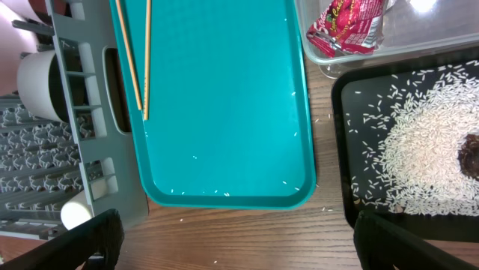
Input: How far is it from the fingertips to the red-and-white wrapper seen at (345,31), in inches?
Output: I'd put it at 7.7 in.
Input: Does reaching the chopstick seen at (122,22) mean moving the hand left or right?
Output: Easy: left.
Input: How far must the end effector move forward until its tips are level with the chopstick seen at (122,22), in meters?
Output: 0.370 m from the fingertips.
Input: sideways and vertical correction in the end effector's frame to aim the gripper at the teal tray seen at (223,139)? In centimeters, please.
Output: To center the teal tray seen at (223,139) on the tool axis, the gripper moves 2.3 cm to the left and 9.0 cm down.
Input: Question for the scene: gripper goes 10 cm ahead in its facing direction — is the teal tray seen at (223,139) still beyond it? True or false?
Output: True
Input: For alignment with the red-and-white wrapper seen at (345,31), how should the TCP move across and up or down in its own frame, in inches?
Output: Go 3.7 in to the right and 2.6 in up.
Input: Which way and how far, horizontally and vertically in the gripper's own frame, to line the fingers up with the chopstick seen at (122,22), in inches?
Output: To line the gripper up with the chopstick seen at (122,22) in its own frame, it should move 7.7 in to the left and 2.9 in up.
